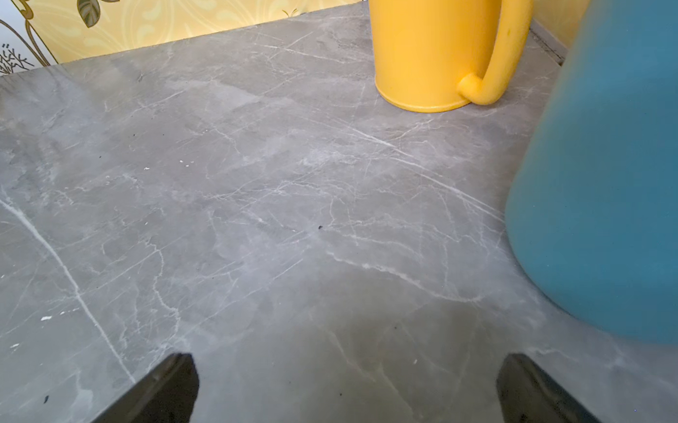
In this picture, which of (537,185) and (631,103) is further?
(537,185)

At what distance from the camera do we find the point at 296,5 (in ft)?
1.345

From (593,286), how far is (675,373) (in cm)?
5.1

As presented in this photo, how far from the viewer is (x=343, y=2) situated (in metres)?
0.414

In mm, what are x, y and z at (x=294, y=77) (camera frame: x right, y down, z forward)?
(-43, -123, 310)

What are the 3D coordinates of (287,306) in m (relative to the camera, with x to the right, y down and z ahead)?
(-0.028, 0.047, 0.183)

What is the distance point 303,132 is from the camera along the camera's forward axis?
0.863ft

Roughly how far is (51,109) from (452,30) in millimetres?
403

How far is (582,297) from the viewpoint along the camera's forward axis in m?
0.143

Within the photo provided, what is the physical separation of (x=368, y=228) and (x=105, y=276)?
17.0 cm

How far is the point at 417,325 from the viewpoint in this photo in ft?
0.550

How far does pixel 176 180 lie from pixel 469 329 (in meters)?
0.222

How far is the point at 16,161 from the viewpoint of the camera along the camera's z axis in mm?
294

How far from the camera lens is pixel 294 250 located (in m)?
0.202

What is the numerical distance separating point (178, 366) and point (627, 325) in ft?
0.556

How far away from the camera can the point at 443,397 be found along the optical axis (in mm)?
149

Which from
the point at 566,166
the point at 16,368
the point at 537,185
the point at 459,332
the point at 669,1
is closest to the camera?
the point at 669,1

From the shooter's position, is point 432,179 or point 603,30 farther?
point 432,179

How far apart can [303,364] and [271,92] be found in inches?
8.96

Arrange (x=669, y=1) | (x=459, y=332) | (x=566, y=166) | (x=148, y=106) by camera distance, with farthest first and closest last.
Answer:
1. (x=148, y=106)
2. (x=459, y=332)
3. (x=566, y=166)
4. (x=669, y=1)

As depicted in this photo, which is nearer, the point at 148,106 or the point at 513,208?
the point at 513,208

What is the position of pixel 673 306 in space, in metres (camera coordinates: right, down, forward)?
(0.121, 0.031, 0.122)

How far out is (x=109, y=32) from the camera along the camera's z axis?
1.334 ft
